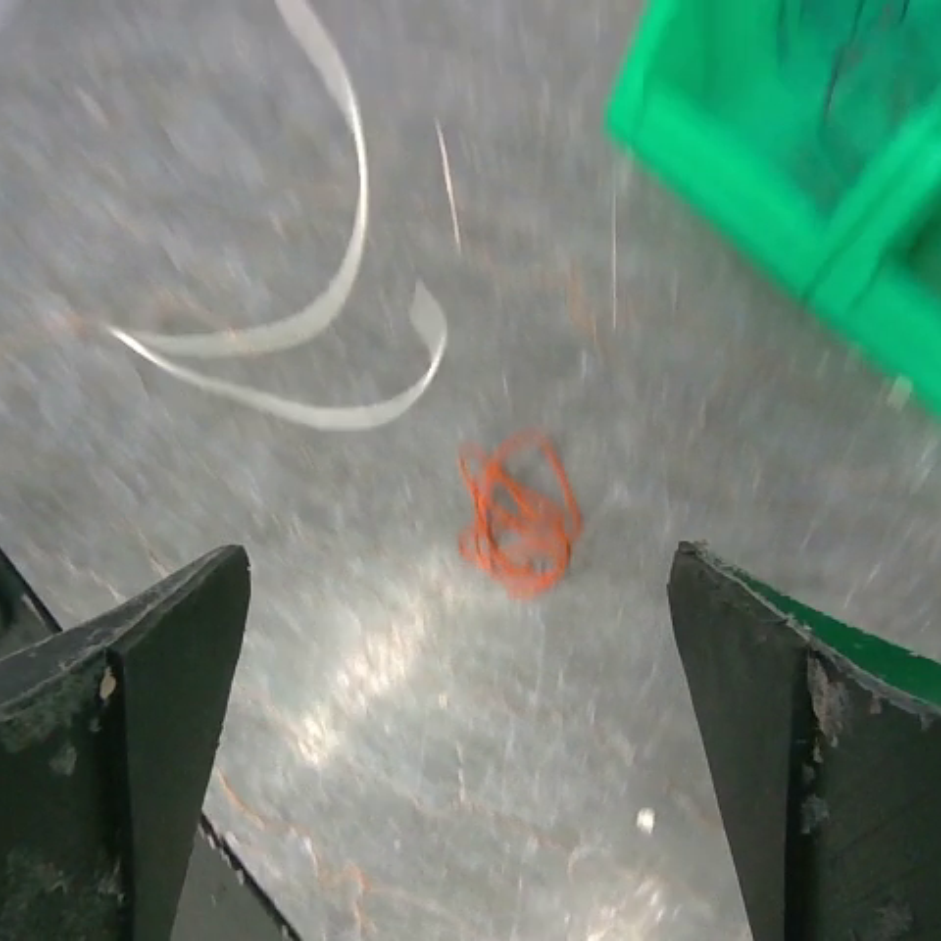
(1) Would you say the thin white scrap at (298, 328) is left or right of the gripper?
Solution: left
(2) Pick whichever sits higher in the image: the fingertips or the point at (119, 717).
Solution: the fingertips
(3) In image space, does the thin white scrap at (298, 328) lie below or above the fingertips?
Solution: above
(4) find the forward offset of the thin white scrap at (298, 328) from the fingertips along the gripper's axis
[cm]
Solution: 23
